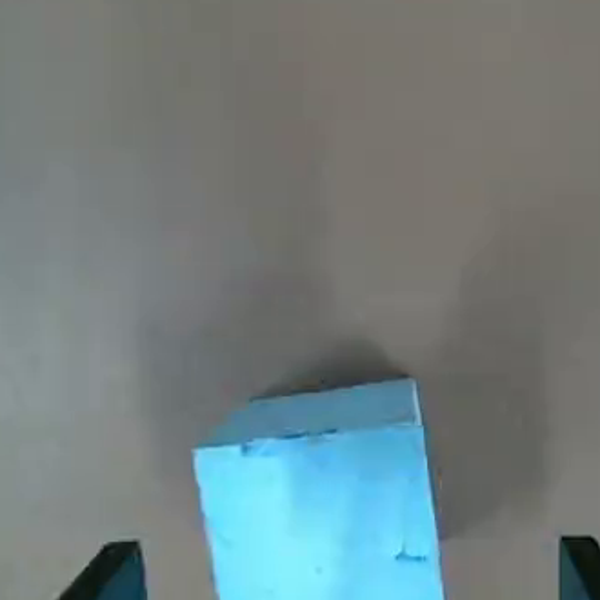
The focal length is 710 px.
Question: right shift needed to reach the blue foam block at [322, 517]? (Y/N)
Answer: N.

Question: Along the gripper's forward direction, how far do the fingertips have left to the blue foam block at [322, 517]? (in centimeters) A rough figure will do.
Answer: About 3 cm.

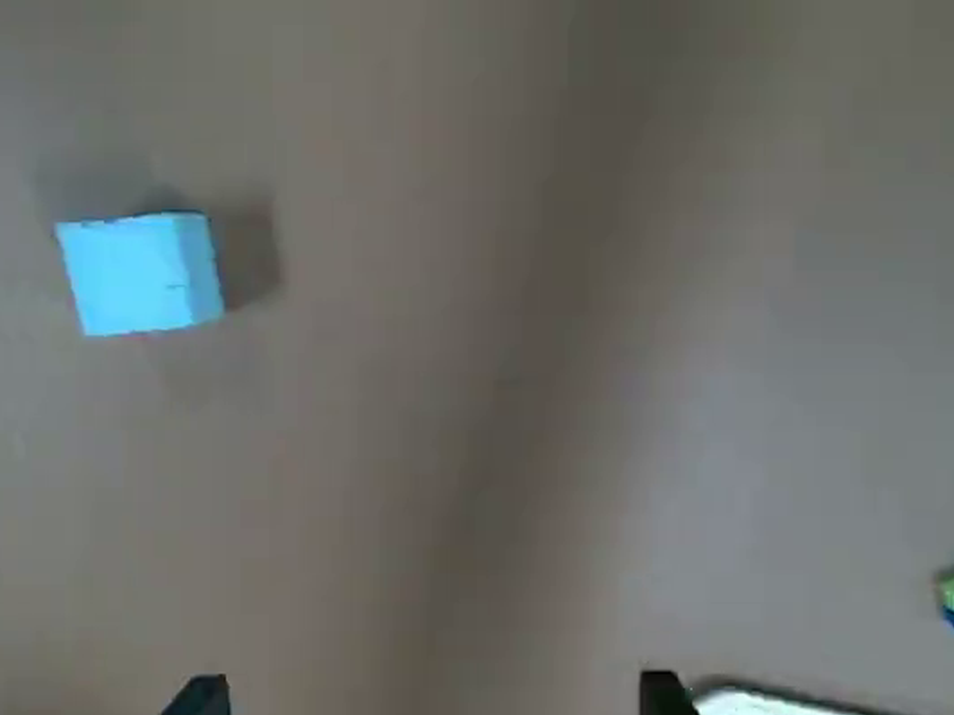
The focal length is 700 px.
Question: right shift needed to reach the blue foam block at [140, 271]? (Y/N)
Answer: N.

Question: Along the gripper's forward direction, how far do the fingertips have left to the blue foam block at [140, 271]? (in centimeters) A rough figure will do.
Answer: About 23 cm.

